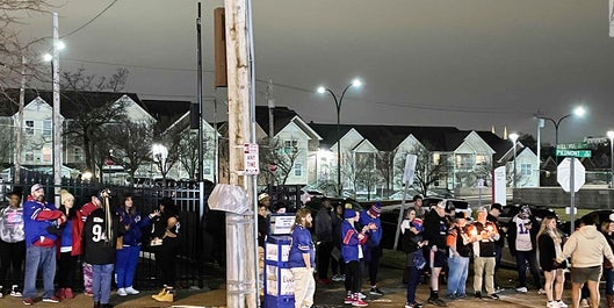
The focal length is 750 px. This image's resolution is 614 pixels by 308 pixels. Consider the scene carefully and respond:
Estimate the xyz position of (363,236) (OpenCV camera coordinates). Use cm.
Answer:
(100, 144, 1323)

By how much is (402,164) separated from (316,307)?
6269 cm

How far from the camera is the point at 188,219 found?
1472cm

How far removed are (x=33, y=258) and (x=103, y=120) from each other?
32531mm

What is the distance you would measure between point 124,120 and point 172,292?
42075 mm

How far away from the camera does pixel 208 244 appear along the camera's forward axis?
1668cm

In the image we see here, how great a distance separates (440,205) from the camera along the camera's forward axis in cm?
1371

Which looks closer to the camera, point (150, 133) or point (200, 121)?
point (200, 121)

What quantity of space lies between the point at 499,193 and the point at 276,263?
13.4 metres

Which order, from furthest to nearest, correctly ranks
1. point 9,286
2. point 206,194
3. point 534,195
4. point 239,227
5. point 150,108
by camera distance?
point 150,108 > point 534,195 > point 206,194 > point 9,286 > point 239,227

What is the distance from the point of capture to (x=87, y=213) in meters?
11.8

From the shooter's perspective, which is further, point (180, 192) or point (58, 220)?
point (180, 192)

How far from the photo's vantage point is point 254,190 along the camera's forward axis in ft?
36.1

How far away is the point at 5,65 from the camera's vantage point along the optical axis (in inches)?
449

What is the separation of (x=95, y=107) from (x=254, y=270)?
115 ft

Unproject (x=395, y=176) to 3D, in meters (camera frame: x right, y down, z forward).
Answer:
(8.87, 2.22, 75.85)

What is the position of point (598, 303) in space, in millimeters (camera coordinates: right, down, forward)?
(5155, 2649, 13343)

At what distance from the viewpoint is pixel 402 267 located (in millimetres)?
19649

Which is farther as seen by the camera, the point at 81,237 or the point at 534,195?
the point at 534,195

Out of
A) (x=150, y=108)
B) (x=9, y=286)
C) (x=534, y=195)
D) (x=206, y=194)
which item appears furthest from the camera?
(x=150, y=108)

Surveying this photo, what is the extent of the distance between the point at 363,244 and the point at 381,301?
41.3 inches

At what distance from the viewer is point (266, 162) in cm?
6093

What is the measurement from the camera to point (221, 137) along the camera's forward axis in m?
54.4
